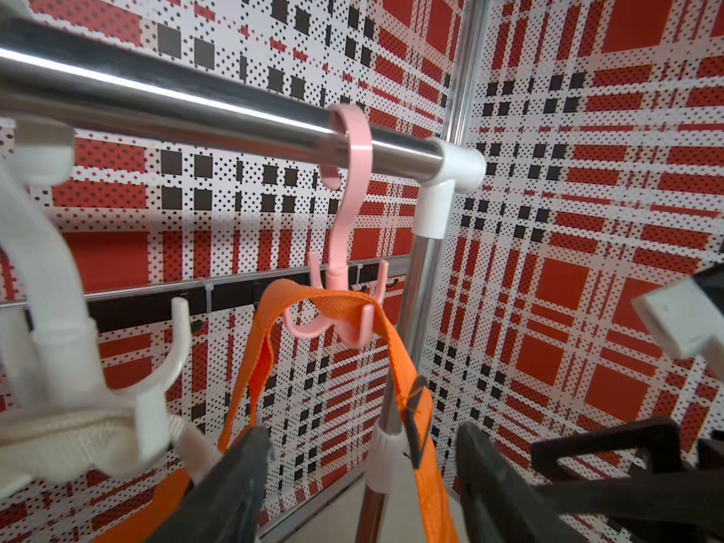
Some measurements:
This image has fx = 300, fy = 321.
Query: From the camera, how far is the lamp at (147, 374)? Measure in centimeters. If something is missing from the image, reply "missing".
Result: missing
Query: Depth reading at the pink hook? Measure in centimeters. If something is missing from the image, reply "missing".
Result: Roughly 16.6 cm from the viewpoint.
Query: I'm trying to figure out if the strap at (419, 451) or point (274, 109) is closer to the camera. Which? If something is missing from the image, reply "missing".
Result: Point (274, 109) is closer.
